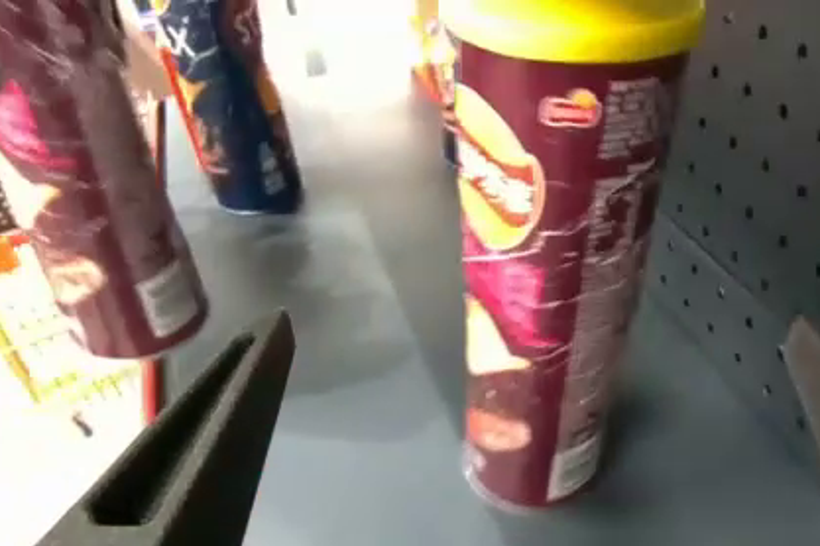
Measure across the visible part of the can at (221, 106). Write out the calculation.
Real size ≈ 6.2 cm
Edge pixels: (183, 116), (277, 92)
Apparent size = sqrt((277 - 183)^2 + (116 - 92)^2) = 97 px
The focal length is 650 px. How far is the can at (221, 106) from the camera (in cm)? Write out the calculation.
Depth = focal length * real size / apparent size = 650 * 6.2 / 97 = 41.5 cm
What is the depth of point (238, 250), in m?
0.46
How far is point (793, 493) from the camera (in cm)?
30.9
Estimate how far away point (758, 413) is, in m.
0.34
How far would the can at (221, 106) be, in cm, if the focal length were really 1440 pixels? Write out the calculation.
Depth = focal length * real size / apparent size = 1440 * 6.2 / 97 = 92.0 cm
